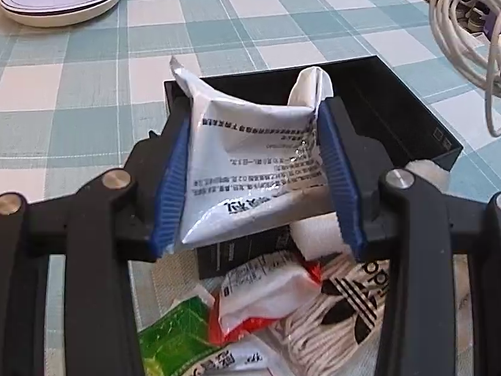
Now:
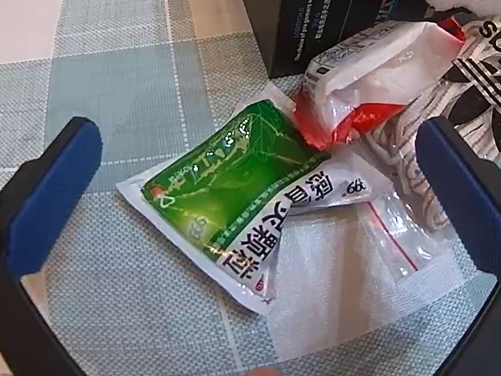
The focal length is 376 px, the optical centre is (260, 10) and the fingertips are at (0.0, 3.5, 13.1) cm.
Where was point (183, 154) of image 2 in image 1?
[138, 331]
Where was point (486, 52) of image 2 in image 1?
[358, 273]
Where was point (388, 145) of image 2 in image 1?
[282, 331]
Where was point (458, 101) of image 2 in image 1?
[331, 308]
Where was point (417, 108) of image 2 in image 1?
[301, 311]
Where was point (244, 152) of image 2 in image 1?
[176, 333]
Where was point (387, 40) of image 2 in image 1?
[267, 279]
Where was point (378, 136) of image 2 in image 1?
[274, 326]
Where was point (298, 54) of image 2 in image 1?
[218, 267]
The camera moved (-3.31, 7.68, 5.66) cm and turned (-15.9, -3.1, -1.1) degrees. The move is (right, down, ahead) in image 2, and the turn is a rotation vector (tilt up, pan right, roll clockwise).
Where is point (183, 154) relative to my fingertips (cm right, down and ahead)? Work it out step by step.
Same point in image 1: (138, 331)
Lens distortion: too large to triangulate
Depth by eye ≈ 14.0 cm
Right of the camera ≈ -3.0 cm
Down from the camera ≈ 5.7 cm
Offset = (right, down, depth) - fingertips = (-3.0, 5.7, 14.0) - (0.0, 3.5, 13.1) = (-3.0, 2.2, 0.9) cm
Would closing now pinch that exact spot? no
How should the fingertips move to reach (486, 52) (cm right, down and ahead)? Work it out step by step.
Same point in image 1: (358, 273)
Lens distortion: too large to triangulate
Depth by eye ≈ 13.5 cm
Right of the camera ≈ 9.4 cm
Down from the camera ≈ 1.7 cm
Offset = (right, down, depth) - fingertips = (9.4, 1.7, 13.5) - (0.0, 3.5, 13.1) = (9.4, -1.8, 0.4) cm
Would closing now pinch that exact spot? no
